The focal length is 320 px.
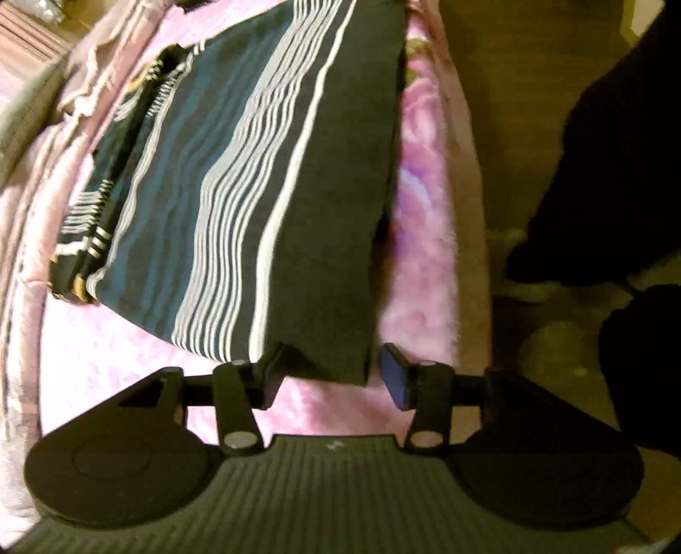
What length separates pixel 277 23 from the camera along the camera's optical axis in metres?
0.27

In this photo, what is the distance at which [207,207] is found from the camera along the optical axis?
225 millimetres

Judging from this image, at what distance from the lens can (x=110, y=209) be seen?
0.32m

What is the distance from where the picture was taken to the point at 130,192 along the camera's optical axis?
32.0 centimetres

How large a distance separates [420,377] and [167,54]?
523 millimetres

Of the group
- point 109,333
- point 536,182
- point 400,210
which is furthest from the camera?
point 536,182

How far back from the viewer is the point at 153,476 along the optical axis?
0.04 meters

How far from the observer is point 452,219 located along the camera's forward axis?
0.514 feet

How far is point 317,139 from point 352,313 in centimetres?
11.4

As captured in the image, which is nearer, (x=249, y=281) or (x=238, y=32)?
(x=249, y=281)

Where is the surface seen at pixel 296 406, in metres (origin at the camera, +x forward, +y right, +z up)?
(0.165, -0.022, -0.073)

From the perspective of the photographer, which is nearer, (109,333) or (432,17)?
(432,17)

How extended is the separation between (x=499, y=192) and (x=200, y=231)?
687mm

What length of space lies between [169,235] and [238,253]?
0.10 meters

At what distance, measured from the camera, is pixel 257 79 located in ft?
0.82

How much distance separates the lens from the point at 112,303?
0.26 metres

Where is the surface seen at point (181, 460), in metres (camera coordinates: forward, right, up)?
(0.048, -0.030, -0.036)

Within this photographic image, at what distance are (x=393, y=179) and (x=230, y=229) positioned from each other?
11.1cm

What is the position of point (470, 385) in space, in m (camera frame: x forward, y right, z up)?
(0.085, 0.040, -0.033)

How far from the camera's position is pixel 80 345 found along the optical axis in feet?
1.03

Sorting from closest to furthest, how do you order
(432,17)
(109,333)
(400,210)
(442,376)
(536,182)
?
(442,376) → (400,210) → (432,17) → (109,333) → (536,182)

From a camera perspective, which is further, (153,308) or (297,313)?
(153,308)

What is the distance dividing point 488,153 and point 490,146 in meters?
0.02
